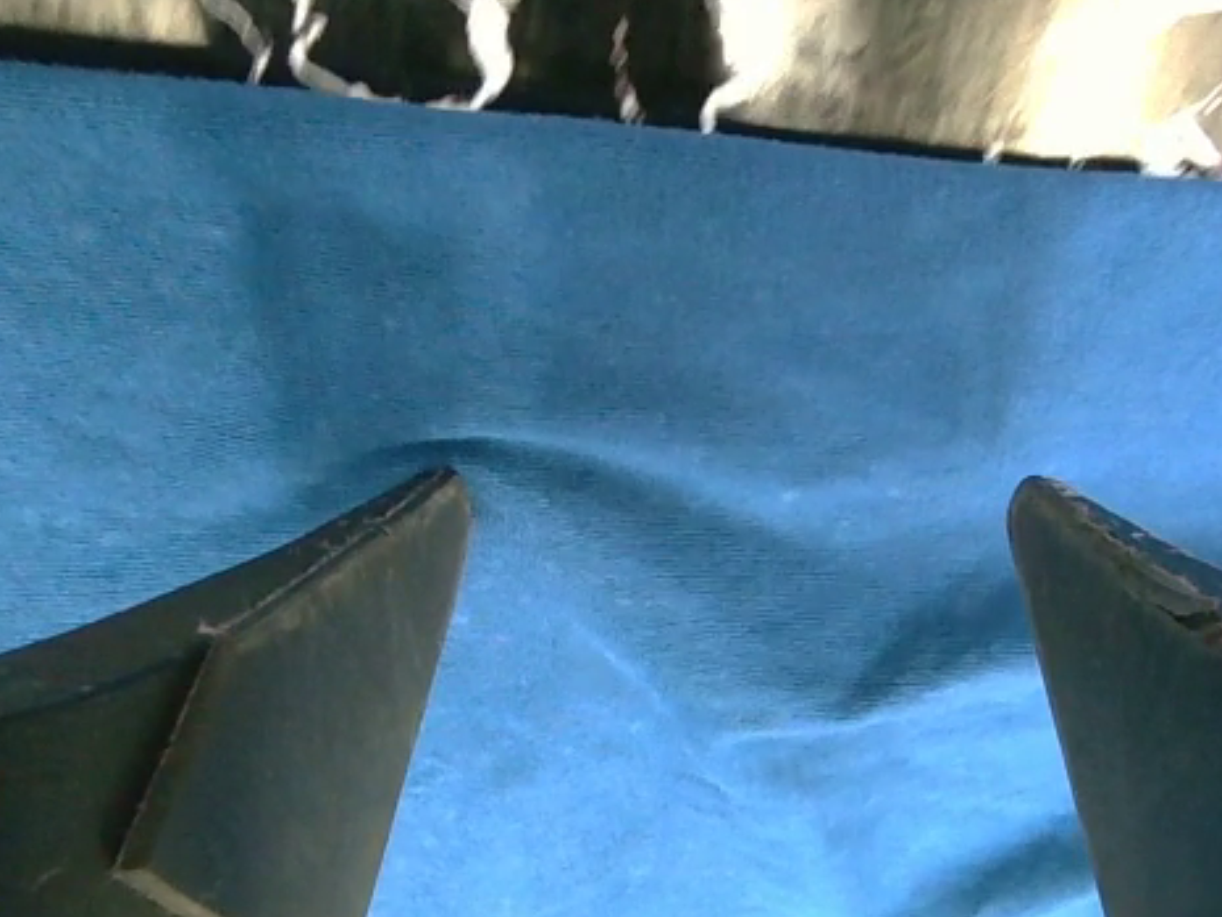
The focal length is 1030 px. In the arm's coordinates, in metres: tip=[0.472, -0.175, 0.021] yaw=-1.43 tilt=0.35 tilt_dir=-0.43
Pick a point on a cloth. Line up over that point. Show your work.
Cloth: pixel (745, 387)
Spot straight below the gripper: (721, 454)
Gap right in the picture ≈ 0.004 m
Gap up in the picture ≈ 0.013 m
Picture right, in the arm's axes = (cos(yaw), sin(yaw)) = (cos(-1.43), sin(-1.43)) = (0.140, -0.990)
Picture up, in the arm's axes = (-sin(yaw), cos(yaw)) = (0.990, 0.140)
Move = gap right × picture right + gap up × picture up = 0.004 × (0.140, -0.990) + 0.013 × (0.990, 0.140) = (0.013, -0.002) m
Target = tip + move = (0.472, -0.175) + (0.013, -0.002) = (0.485, -0.177) m
Distance to move = √(0.013² + (-0.002)²) = 0.013 m
Lined up before the move (within 0.02 m)? 0.013 < 0.02, so yes
